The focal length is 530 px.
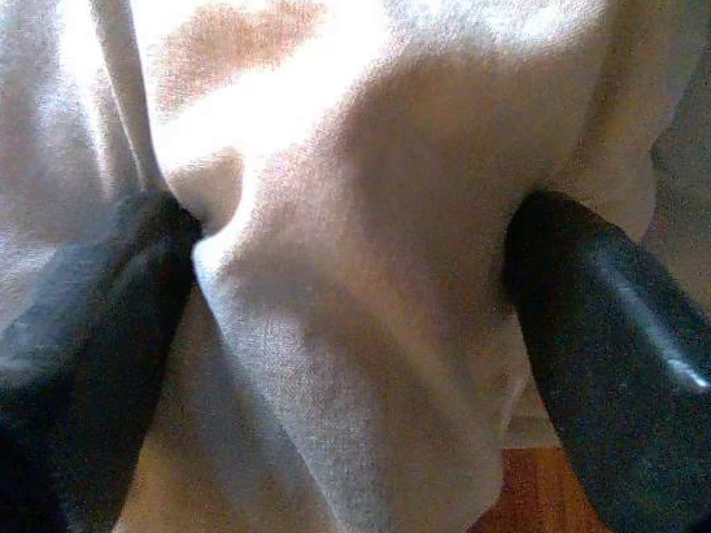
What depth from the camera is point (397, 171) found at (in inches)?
2.69

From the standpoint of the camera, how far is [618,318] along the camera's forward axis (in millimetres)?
66

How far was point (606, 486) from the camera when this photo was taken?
6.9 centimetres

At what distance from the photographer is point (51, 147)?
0.083 m

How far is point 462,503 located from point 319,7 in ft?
0.262

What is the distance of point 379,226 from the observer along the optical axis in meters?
0.068

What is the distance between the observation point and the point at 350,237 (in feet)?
0.221

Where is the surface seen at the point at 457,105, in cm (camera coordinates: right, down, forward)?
(1.3, -2.1, 6.9)

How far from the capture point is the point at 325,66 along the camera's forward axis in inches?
2.57

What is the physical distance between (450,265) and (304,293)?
0.025 m

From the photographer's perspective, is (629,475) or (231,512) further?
(231,512)

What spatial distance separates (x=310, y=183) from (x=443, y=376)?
3.6cm

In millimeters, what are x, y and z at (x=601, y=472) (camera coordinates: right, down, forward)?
(32, 27, 70)

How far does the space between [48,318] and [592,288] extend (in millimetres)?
68

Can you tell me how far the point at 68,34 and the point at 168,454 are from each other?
71 mm

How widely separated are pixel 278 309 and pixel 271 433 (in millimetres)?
26

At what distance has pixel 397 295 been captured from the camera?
7.3cm

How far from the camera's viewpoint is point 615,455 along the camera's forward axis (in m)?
0.067

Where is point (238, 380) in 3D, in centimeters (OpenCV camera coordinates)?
(-1.9, 1.9, 8.4)

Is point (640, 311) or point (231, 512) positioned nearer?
point (640, 311)

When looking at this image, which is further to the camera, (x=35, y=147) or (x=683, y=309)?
(x=35, y=147)
